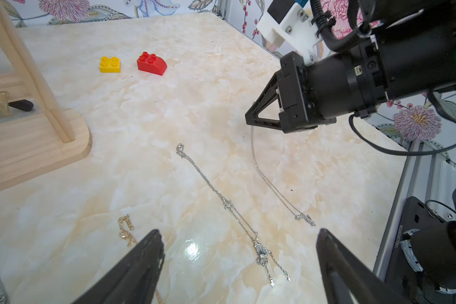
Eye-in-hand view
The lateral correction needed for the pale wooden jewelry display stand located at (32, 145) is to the left.
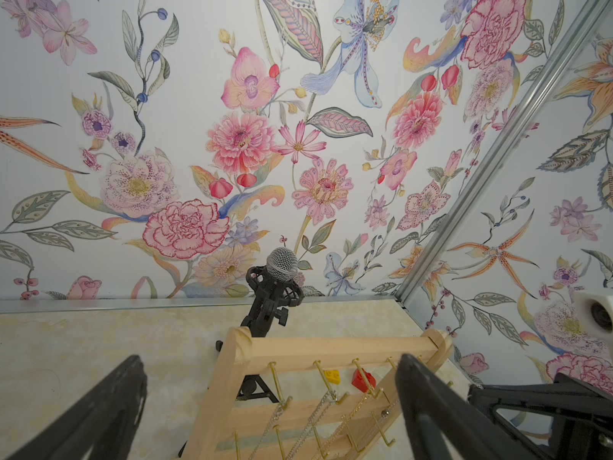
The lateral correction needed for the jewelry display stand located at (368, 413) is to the right.
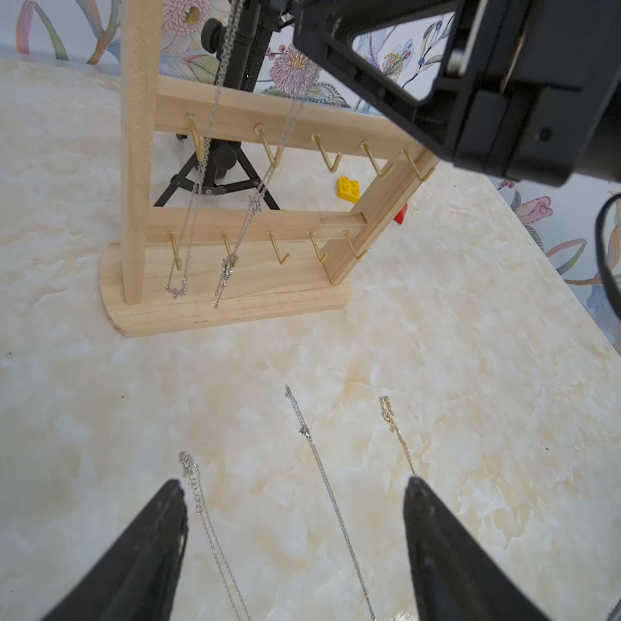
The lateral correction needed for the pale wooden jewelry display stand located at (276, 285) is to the left.
